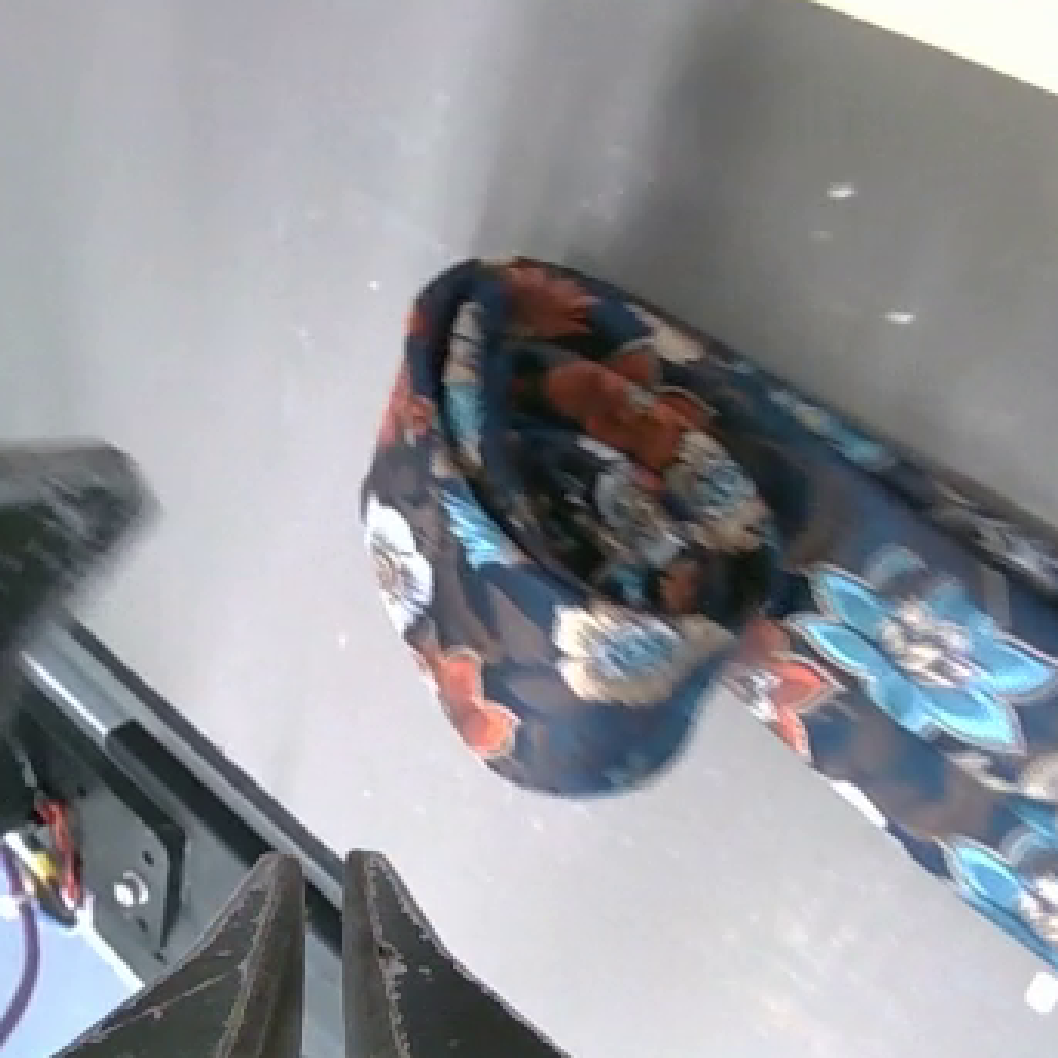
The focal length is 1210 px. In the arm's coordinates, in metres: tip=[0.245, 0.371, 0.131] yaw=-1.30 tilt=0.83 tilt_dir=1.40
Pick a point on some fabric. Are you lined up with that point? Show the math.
Fabric: pixel (621, 522)
Spot straight below the gripper: (591, 705)
Gap right in the picture ~ -0.023 m (measured parallel to the ground, though from here the point appears right of the landing spot)
Gap up in the picture ~ 0.012 m
Picture right, in the arm's axes = (cos(yaw), sin(yaw)) = (cos(-1.30), sin(-1.30)) = (0.267, -0.964)
Picture up, in the arm's axes = (-sin(yaw), cos(yaw)) = (0.964, 0.267)
Move = gap right * picture right + gap up * picture up = -0.023 * (0.267, -0.964) + 0.012 * (0.964, 0.267) = (0.005, 0.025) m
New position = tip + move = (0.245, 0.371) + (0.005, 0.025) = (0.250, 0.396) m
Length of the move = sqrt(0.005**2 + 0.025**2) = 0.025 m
Lined up (within 0.02 m)? 0.025 >= 0.02, so no
